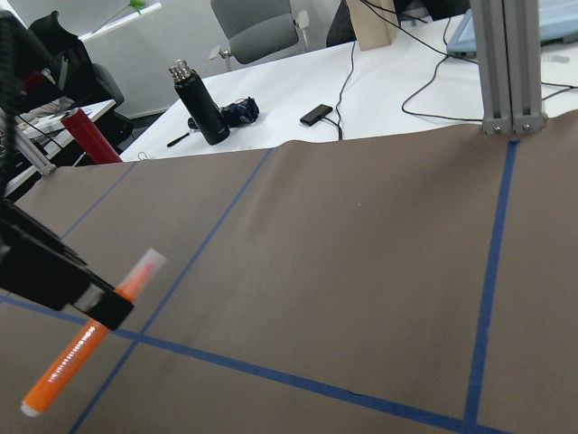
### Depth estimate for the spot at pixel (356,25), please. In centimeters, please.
around 116.5cm

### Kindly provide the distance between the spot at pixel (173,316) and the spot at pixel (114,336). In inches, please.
around 3.7in

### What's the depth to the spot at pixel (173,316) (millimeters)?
around 545mm

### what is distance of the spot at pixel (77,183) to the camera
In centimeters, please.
around 105.3cm

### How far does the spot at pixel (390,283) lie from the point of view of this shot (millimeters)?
around 442mm

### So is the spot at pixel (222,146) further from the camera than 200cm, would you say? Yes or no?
no

